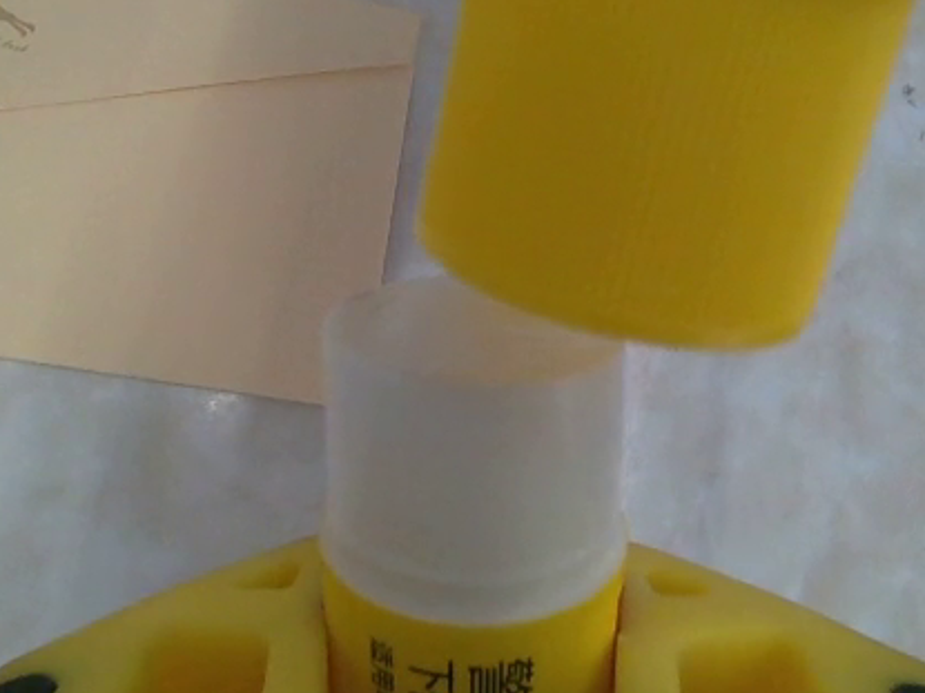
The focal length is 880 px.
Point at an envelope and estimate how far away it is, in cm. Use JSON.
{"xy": [56, 174], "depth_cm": 20.9}
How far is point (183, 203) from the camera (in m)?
0.215
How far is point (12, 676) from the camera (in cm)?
6.5
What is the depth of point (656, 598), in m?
0.078
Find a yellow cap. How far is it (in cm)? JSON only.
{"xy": [660, 110], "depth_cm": 4.4}
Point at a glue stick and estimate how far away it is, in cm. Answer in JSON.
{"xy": [471, 598], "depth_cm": 6.2}
